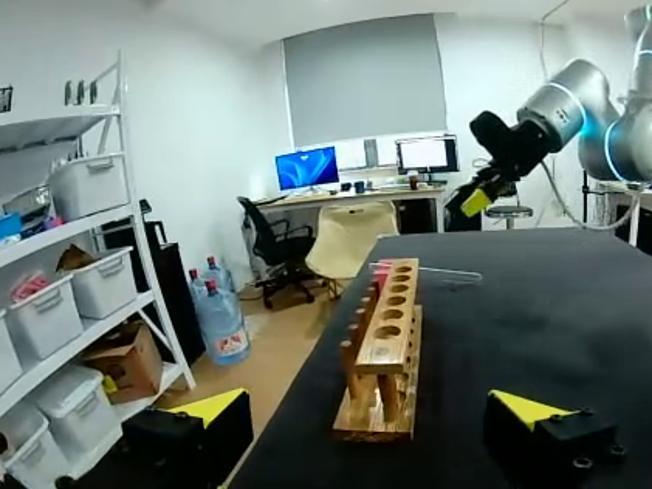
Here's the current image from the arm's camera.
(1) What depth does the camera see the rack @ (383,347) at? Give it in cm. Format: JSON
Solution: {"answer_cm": 24}
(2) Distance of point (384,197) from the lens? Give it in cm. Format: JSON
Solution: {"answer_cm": 236}
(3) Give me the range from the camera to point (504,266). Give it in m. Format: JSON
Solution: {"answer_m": 0.58}
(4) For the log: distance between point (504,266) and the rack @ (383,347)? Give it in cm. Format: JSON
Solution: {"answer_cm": 47}
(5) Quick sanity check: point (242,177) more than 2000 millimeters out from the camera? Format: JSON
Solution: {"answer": true}
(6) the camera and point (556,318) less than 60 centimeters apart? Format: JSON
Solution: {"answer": true}
